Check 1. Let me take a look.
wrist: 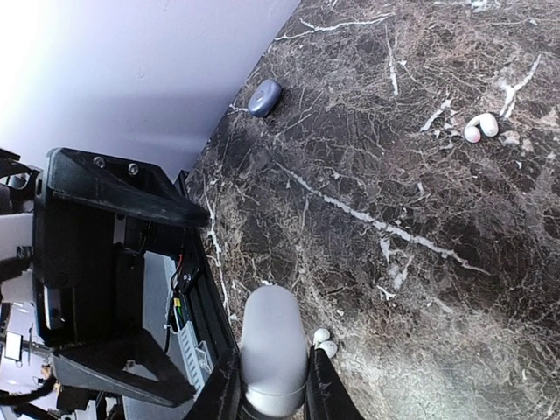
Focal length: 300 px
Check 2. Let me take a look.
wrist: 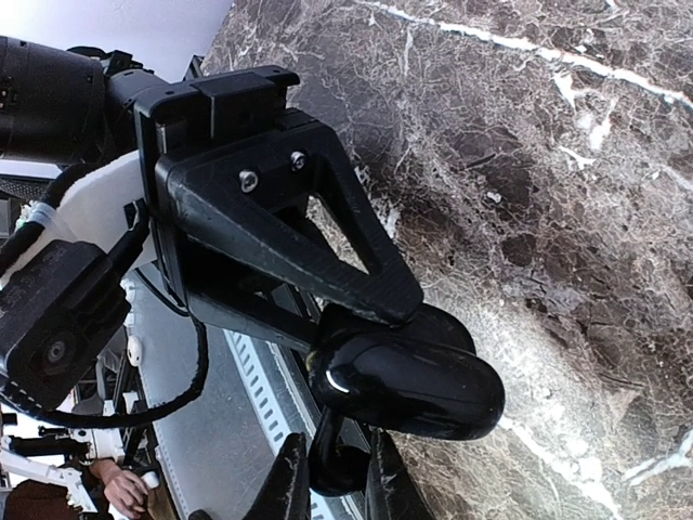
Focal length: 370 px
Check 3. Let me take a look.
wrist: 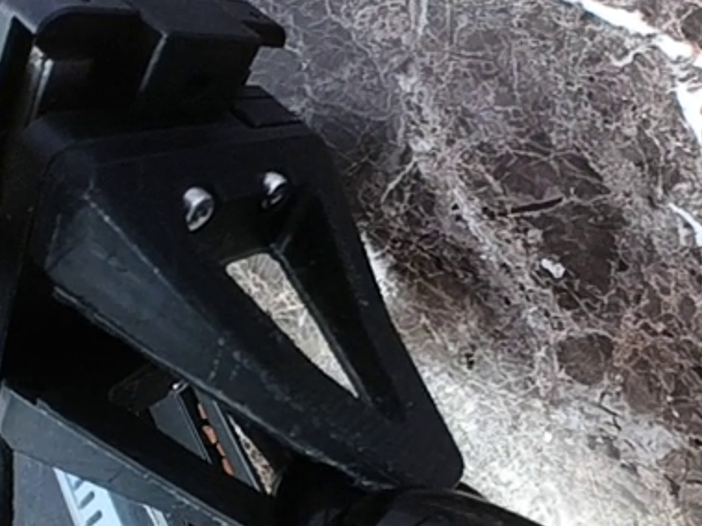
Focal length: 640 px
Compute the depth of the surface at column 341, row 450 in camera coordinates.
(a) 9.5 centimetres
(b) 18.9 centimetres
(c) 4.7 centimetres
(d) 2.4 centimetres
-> (a)
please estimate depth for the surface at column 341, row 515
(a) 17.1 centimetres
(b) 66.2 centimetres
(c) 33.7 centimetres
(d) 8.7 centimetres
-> (d)
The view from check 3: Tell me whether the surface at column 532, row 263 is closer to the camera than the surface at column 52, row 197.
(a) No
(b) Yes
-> (a)
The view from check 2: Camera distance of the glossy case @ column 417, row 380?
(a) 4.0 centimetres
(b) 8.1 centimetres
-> (b)
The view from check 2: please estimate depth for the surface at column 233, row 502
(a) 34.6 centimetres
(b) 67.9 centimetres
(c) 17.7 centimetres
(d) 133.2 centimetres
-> (a)
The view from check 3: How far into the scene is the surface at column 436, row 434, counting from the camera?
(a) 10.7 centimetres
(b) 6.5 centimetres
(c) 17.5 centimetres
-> (a)
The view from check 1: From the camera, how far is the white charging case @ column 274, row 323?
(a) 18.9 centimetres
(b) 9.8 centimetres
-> (b)
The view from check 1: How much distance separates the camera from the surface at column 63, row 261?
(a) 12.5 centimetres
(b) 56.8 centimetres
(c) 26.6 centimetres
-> (a)
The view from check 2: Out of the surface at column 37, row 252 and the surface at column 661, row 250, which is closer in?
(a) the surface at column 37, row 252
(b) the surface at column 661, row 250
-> (a)
